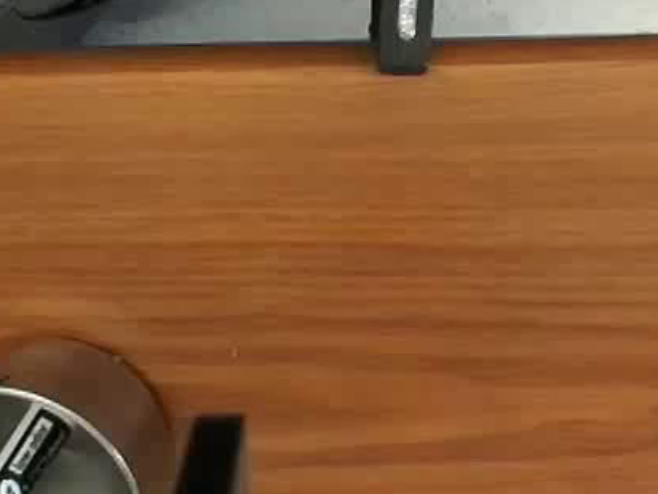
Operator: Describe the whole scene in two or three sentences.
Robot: A reddish-brown wood-grain surface fills most of the view. A round, shiny metallic object with a black label is partly visible in the bottom left corner, next to a blurry black piece at the bottom edge. Along the top is a grey area, with a dark piece with a silvery strip sticking down over the wood.
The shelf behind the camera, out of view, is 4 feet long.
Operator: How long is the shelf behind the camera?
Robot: 4 feet
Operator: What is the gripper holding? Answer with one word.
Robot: Nothing
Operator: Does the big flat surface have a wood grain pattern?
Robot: Yes, it does.
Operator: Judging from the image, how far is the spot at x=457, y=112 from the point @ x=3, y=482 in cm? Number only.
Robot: 19.8
